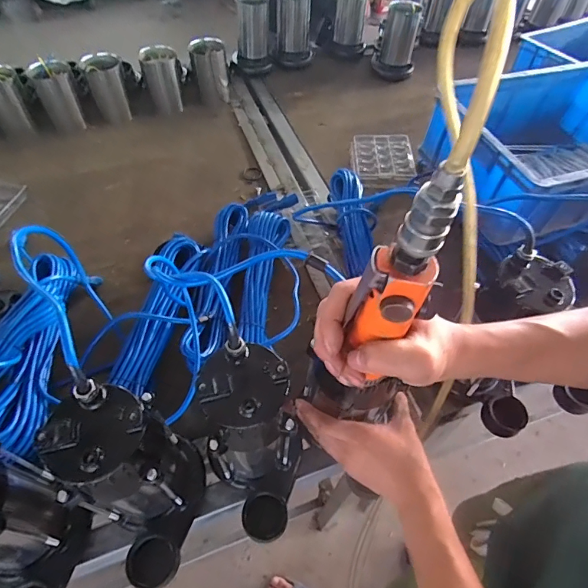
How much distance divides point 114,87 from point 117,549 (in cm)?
98.2

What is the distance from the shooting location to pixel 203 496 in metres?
0.53

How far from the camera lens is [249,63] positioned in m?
1.20

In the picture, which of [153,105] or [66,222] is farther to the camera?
[153,105]

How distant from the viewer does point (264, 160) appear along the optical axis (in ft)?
3.16

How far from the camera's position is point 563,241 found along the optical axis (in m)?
0.78

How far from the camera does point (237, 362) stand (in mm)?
394

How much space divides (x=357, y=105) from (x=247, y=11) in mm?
374

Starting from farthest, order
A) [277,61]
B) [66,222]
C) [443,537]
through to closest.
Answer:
1. [277,61]
2. [66,222]
3. [443,537]

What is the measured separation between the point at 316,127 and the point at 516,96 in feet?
1.49

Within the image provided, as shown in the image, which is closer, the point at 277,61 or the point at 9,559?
the point at 9,559

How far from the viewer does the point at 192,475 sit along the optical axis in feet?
1.73

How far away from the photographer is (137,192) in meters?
0.89

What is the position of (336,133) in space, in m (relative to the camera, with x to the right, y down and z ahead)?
(0.110, -0.412, 1.061)

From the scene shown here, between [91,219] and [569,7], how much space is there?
5.886 ft

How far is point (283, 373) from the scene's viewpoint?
382mm

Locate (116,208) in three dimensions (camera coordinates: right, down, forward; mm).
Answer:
(-370, -178, 860)

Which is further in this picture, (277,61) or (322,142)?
(277,61)

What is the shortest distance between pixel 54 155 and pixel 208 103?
415mm

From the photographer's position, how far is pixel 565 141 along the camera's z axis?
0.92 m

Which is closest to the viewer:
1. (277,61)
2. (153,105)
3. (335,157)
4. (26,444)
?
(26,444)

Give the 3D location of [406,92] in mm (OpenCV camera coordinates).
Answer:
(328, -586, 1204)

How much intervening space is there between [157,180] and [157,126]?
0.820 ft
